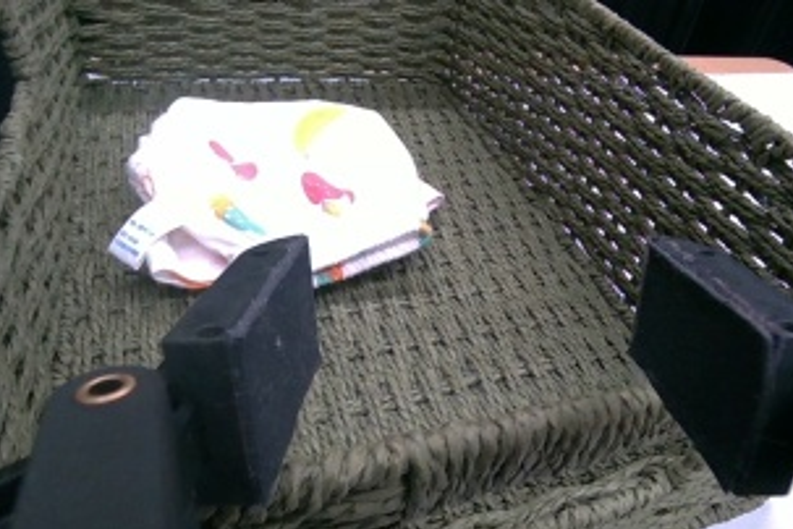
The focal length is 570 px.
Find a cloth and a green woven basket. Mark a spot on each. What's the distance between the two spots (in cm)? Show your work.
Cloth: at (252, 174), depth ≈ 29.8 cm
Green woven basket: at (495, 470), depth ≈ 10.3 cm
Difference in the image plane ≈ 15.1 cm
Depth difference = 29.8 − 10.3 = 19.5 cm
Distance = √(difference in the image plane² + depth difference²) = √(15.1² + 19.5²) = 24.7 cm
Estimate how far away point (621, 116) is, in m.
0.271
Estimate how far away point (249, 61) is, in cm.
38.9
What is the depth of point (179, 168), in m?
0.267
